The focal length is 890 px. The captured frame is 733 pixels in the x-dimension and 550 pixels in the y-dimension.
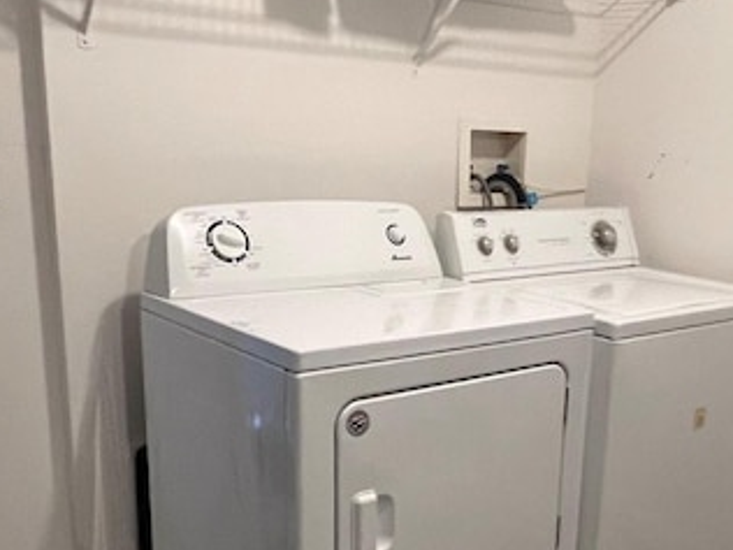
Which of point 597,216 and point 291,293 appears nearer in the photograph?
point 291,293

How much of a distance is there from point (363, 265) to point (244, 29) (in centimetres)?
58

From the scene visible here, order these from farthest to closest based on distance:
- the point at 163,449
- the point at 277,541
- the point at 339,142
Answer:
the point at 339,142, the point at 163,449, the point at 277,541

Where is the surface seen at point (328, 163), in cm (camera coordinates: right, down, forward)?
(-9, -27, 226)

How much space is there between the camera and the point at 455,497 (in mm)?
1597

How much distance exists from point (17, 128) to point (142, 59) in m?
0.29

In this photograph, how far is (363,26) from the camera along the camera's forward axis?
2.27m

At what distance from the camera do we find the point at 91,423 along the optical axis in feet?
6.72

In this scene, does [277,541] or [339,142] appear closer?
[277,541]

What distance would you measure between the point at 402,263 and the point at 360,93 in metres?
0.46

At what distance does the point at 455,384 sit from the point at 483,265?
0.67 m

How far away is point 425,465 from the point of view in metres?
1.55

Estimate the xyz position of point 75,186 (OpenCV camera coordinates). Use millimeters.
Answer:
(-586, -172, 1963)

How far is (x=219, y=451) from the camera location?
5.49 feet

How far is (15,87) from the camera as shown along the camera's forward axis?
1951 millimetres

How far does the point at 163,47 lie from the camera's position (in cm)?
203

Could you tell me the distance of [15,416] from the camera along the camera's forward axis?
202 cm

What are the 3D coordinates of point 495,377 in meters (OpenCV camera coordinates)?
(0.24, 0.19, 1.63)

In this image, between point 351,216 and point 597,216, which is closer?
point 351,216

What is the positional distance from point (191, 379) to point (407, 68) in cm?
105

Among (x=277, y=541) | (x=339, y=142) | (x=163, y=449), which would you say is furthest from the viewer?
(x=339, y=142)

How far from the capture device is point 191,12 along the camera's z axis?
2048 mm

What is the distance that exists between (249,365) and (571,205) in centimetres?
150
